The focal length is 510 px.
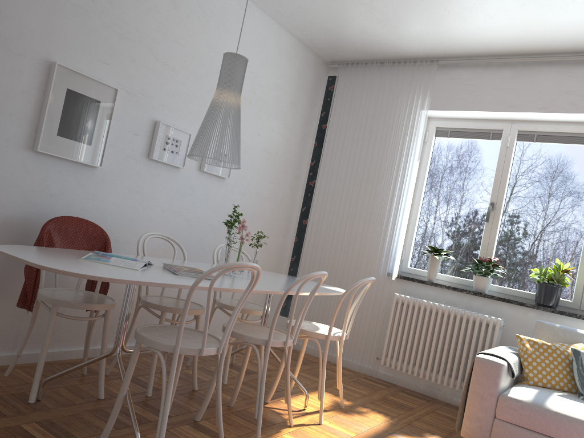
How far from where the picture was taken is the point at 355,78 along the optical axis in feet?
16.3

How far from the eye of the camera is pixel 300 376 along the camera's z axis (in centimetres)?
401

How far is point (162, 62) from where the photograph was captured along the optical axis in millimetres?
3542

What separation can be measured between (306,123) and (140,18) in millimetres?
2114

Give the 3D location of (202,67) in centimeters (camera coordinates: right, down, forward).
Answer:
(-68, -122, 385)

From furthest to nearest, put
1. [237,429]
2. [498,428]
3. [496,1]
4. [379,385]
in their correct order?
[379,385] → [496,1] → [498,428] → [237,429]

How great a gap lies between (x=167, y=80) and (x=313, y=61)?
1.90m

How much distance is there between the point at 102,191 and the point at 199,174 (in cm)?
88

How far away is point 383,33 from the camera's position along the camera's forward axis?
4.26 metres

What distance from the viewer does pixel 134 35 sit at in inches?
131

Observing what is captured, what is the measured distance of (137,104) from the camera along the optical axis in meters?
3.43

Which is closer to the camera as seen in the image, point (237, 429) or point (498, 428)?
point (237, 429)

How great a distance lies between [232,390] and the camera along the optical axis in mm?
3331

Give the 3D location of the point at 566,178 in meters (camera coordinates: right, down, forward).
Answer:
(2.24, -0.40, 4.12)

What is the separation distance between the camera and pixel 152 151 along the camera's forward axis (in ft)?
11.7

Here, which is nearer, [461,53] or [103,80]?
[103,80]

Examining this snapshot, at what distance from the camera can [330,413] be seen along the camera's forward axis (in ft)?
10.7

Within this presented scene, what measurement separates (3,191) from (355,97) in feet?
10.7

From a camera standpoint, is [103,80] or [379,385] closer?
[103,80]

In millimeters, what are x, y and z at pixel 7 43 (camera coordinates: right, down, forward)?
(-1523, -988, 2703)

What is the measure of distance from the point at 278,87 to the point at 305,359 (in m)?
2.51

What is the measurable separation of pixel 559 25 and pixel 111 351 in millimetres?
3601

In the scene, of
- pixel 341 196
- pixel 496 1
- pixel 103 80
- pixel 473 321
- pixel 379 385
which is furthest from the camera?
pixel 341 196
